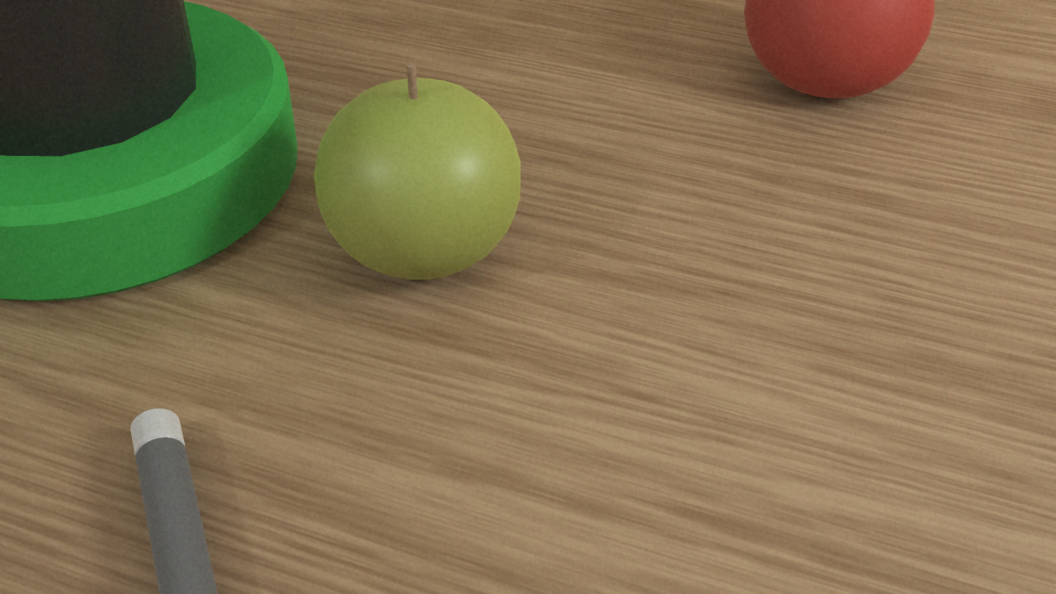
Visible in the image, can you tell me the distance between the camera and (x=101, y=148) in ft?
1.16

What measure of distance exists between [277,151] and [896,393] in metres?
0.20

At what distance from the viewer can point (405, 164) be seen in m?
0.32

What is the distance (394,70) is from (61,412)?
0.642ft

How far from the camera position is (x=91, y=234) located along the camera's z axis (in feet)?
1.10

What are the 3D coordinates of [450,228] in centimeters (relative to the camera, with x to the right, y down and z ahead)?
(-2.1, -1.9, 33.0)

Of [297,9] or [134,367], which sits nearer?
[134,367]

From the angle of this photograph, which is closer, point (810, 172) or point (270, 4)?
point (810, 172)

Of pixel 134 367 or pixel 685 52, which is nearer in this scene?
pixel 134 367

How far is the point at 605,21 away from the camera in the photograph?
1.599 ft

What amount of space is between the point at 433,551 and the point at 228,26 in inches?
8.42

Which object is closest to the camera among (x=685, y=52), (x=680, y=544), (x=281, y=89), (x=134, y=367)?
(x=680, y=544)

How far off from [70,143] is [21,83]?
0.02 metres

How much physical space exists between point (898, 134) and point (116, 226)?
0.874 feet

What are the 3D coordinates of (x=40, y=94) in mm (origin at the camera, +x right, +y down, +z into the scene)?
(-138, -57, 335)

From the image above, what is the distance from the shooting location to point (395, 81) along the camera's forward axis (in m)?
0.35

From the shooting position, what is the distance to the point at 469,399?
0.32 meters

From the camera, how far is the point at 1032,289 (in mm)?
360

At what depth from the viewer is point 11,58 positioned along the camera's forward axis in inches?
12.91

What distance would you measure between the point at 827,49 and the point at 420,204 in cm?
16.7

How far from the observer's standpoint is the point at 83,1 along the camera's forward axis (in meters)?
0.33

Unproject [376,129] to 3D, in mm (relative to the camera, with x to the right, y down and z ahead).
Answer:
(-42, -46, 328)

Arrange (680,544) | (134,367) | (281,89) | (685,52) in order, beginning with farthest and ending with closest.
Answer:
(685,52)
(281,89)
(134,367)
(680,544)
